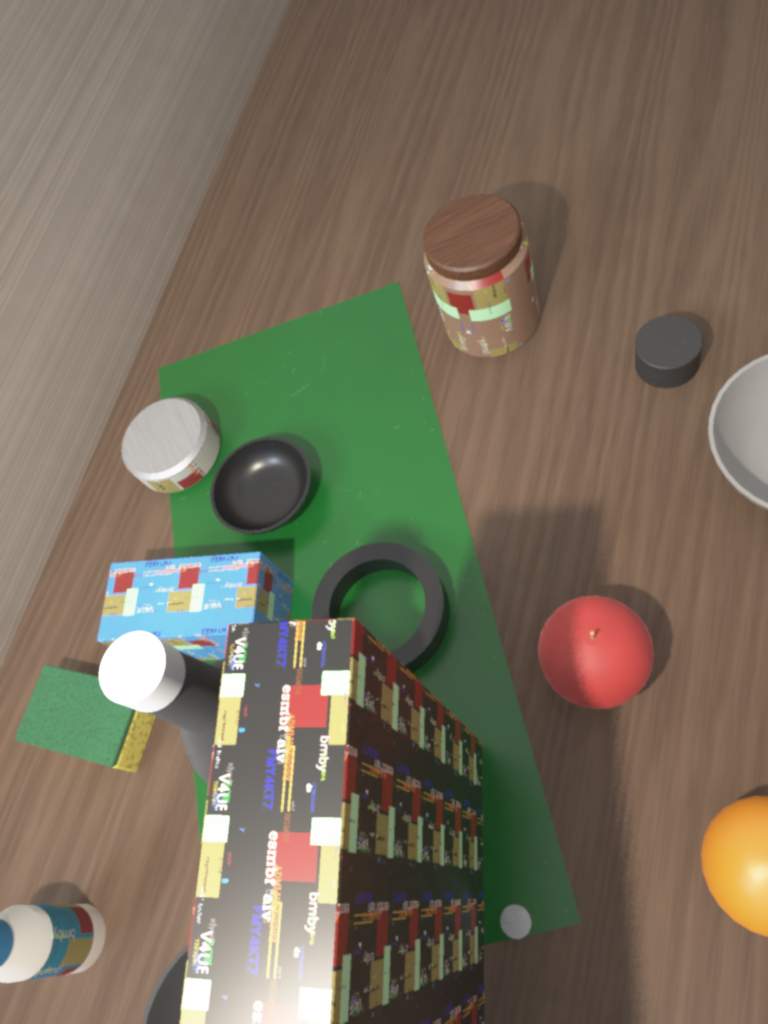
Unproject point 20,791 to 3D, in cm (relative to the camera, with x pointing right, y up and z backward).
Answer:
(-29.6, -22.8, -66.1)

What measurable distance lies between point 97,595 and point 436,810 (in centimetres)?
41.8

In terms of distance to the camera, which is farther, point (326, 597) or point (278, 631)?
point (326, 597)

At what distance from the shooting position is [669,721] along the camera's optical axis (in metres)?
0.55

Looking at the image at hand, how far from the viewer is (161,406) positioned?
74.3 centimetres

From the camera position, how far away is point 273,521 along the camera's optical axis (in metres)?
0.69

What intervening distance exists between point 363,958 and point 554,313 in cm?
56.0

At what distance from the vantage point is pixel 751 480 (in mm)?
594

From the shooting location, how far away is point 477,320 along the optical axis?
2.166 feet

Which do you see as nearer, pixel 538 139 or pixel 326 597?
pixel 326 597

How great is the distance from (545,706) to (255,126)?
0.73 metres

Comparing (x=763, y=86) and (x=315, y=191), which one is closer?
(x=763, y=86)

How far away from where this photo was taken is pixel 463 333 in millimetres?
685

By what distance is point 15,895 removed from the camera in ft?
2.05

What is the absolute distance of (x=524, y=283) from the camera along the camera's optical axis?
0.65m

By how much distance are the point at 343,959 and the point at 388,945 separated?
5.7 centimetres

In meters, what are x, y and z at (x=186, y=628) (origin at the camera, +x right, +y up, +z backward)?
(-0.146, -0.086, -0.601)
